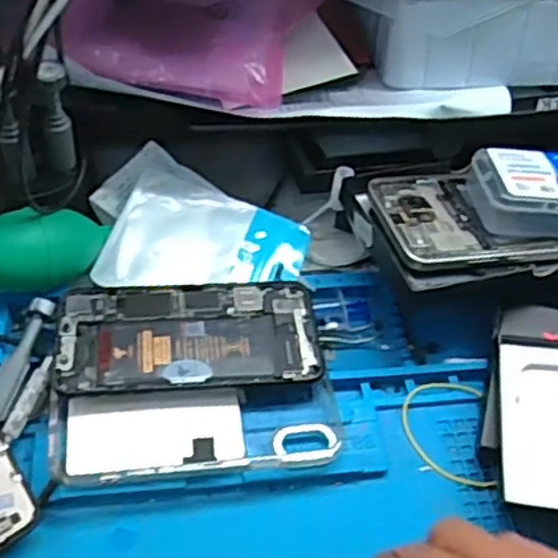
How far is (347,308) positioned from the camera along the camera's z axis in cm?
47.6

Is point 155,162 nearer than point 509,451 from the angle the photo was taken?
No

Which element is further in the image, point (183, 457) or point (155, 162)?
point (155, 162)

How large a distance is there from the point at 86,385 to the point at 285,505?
124 mm

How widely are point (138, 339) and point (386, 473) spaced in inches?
6.18

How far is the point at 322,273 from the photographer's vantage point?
0.49 meters

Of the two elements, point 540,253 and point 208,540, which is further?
point 540,253

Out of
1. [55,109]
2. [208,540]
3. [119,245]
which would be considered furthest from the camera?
[119,245]

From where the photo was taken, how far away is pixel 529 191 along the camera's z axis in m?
0.44

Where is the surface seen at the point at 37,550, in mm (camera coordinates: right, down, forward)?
(-120, 135, 372)

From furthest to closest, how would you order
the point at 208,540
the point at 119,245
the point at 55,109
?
the point at 119,245 → the point at 55,109 → the point at 208,540

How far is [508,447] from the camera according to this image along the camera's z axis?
0.39 metres

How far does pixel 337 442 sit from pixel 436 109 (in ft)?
0.71

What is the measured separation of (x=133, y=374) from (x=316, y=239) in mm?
176

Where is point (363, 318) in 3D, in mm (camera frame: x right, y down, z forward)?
(53, 25, 472)

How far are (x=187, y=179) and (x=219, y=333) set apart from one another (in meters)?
0.12

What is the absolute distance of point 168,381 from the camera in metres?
0.41

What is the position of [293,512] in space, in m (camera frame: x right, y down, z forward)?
(0.008, 0.123, 0.396)

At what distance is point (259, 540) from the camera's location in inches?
15.09

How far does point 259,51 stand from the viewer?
457 mm

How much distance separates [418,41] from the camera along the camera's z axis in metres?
0.47

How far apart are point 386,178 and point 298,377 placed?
14.4 cm

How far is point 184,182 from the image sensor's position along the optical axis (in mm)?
496
